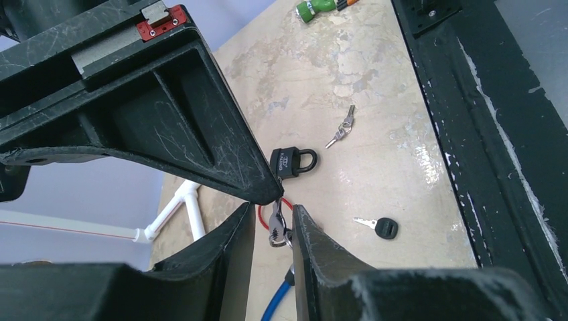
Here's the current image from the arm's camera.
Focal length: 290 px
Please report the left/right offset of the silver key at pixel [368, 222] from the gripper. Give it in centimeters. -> Right: 11.6 centimetres.
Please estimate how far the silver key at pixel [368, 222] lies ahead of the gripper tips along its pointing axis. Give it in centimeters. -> 11.8 centimetres.
